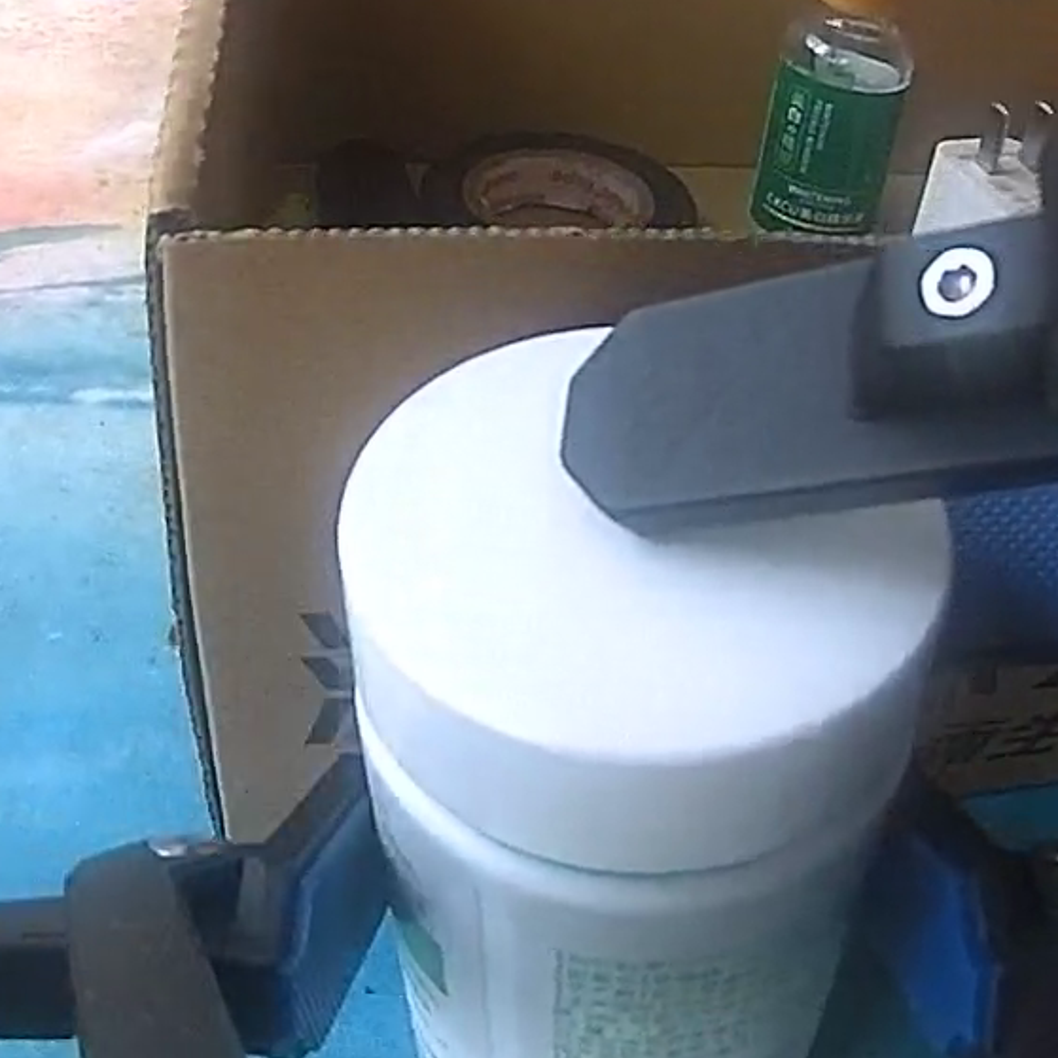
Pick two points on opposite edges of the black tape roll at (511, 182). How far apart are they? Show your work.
Real size ≈ 6.8 cm
Edge pixels: (424, 180), (682, 180)
Size in pixels = 682 − 424 = 258 px
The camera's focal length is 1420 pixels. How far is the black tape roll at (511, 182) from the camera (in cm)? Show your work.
Depth = focal length × real size / size in pixels = 1420 × 6.8 / 258 = 37.4 cm
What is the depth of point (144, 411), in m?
0.299
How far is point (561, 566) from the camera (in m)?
0.111
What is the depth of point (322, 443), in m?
0.164
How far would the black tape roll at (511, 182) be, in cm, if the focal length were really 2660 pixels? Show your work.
Depth = focal length × real size / size in pixels = 2660 × 6.8 / 258 = 70.1 cm
